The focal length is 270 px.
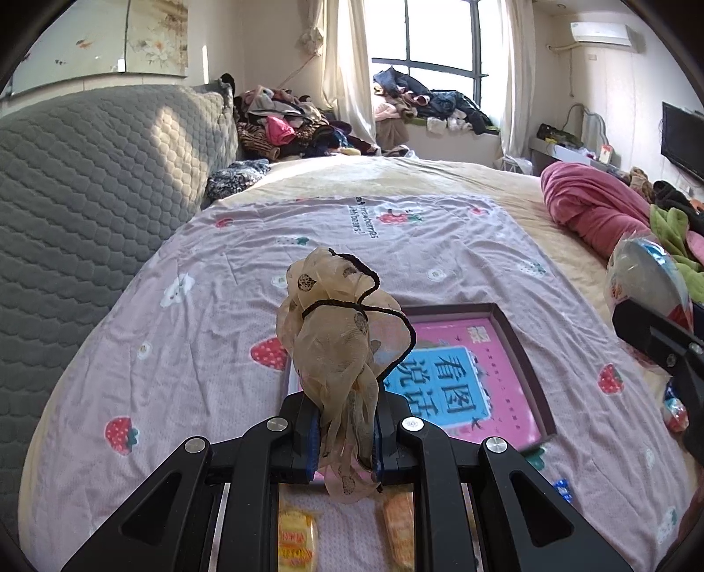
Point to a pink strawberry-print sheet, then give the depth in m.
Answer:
(198,308), 0.422 m

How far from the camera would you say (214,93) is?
1.038m

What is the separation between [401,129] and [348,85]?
0.670m

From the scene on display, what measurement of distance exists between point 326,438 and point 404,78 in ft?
10.631

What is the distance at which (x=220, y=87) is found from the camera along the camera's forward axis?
3.613 ft

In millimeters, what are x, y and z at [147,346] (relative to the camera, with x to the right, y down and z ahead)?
(-326, 73, 351)

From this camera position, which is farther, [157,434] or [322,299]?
[157,434]

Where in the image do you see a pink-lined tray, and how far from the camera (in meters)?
(518, 352), 0.313 meters

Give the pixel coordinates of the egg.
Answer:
[646, 273]

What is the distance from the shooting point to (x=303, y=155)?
1489 millimetres

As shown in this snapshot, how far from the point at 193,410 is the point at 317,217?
1.748 feet

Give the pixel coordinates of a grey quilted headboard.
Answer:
[88, 185]

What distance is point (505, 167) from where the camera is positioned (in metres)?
2.139

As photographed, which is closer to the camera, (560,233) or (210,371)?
(210,371)

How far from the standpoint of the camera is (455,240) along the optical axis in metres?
0.556

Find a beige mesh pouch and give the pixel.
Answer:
(339, 335)

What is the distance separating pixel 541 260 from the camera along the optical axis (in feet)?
1.675

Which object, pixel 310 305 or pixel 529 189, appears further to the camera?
pixel 529 189

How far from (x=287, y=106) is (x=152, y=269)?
1.552m

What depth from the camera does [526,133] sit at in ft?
6.686

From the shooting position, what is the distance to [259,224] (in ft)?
2.132

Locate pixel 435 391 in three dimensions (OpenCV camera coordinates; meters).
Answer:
(0.107, 0.109, 0.306)
